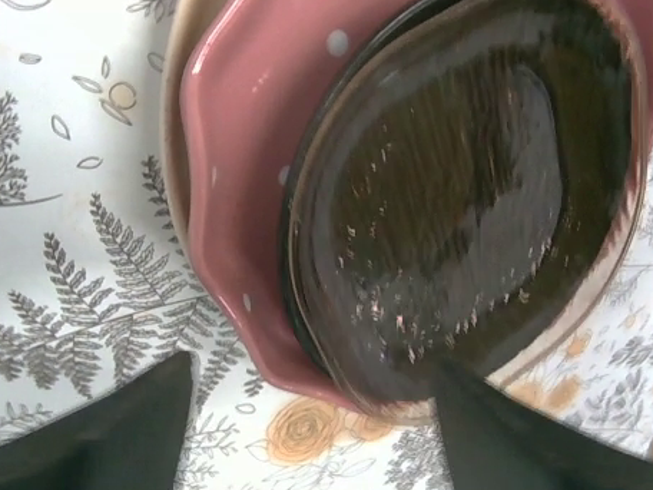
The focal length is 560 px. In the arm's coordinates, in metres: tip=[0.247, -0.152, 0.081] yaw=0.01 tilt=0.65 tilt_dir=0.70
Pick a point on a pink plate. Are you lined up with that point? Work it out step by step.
Pink plate: at (301, 13)
Where the gripper would land if lowered vertically: (258, 313)
Offset right in the image ~ 0.021 m
Offset up in the image ~ 0.084 m
Image right, in the arm's axes = (cos(yaw), sin(yaw)) = (cos(0.01), sin(0.01)) = (1.000, 0.010)
Image up, in the arm's axes = (-sin(yaw), cos(yaw)) = (-0.010, 1.000)
Move = offset right * image right + offset up * image up = 0.021 * (1.000, 0.010) + 0.084 * (-0.010, 1.000) = (0.020, 0.084) m
New position = tip + move = (0.247, -0.152) + (0.020, 0.084) = (0.267, -0.068) m
Length of the move = sqrt(0.020**2 + 0.084**2) = 0.086 m
Lined up (within 0.02 m)? 0.086 >= 0.02, so no
